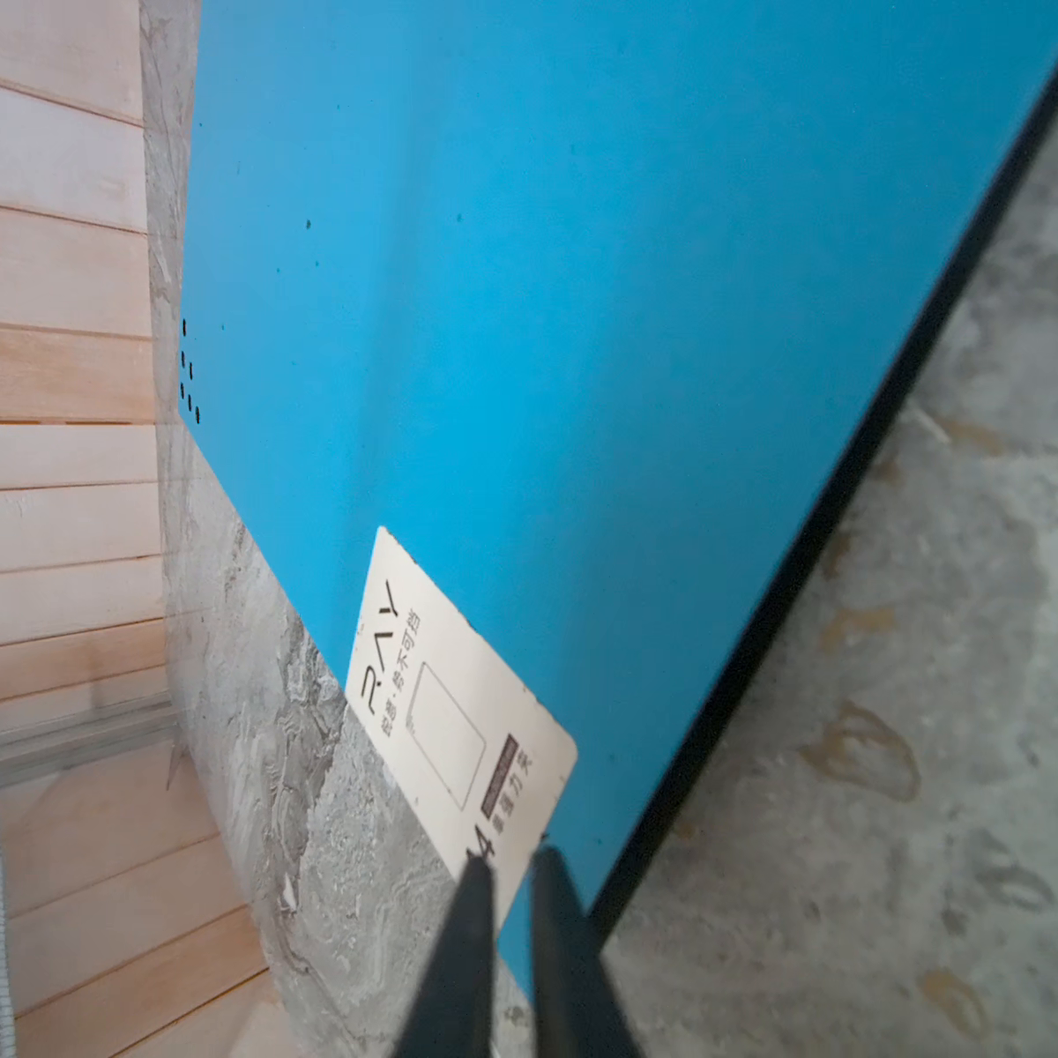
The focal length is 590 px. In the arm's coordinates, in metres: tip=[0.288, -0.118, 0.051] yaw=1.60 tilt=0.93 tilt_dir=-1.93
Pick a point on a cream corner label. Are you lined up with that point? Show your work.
Cream corner label: pixel (461, 716)
Going straight down, the gripper lands at: (602, 829)
Gap right in the image: about -0.042 m
Gap up in the image: about 0.007 m
Image right, in the arm's axes = (cos(yaw), sin(yaw)) = (cos(1.60), sin(1.60)) = (-0.029, 1.000)
Image up, in the arm's axes = (-sin(yaw), cos(yaw)) = (-1.000, -0.029)
Move = gap right * image right + gap up * image up = -0.042 * (-0.029, 1.000) + 0.007 * (-1.000, -0.029) = (-0.006, -0.042) m
New position = tip + move = (0.288, -0.118) + (-0.006, -0.042) = (0.282, -0.160) m
Distance to move = sqrt((-0.006)^2 + (-0.042)^2) = 0.042 m
Lined up (within 0.02 m)? 0.042 >= 0.02, so no
